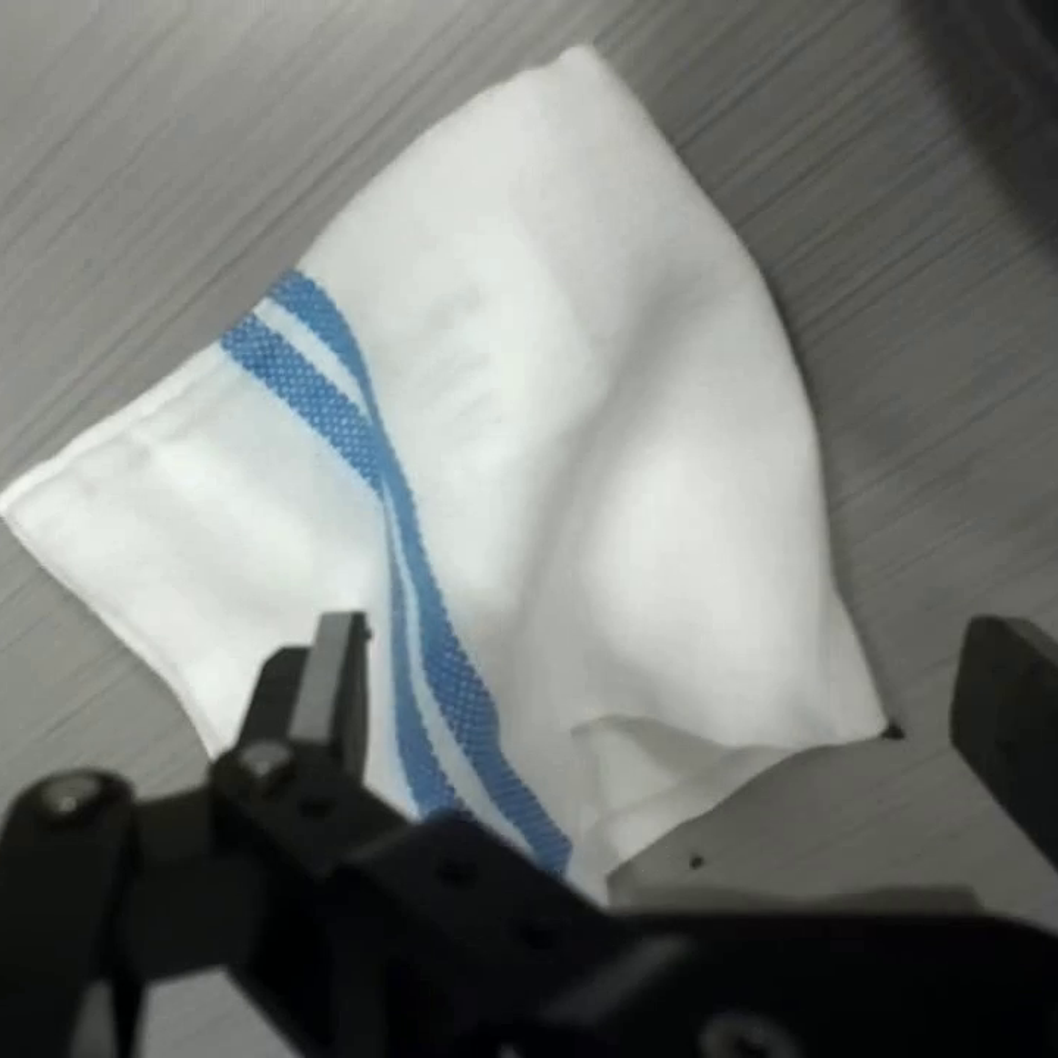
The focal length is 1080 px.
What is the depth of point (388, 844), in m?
0.095
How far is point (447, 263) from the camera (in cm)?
19.8
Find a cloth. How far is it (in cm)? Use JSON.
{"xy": [476, 450], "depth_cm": 20.5}
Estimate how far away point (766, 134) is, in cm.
20.2
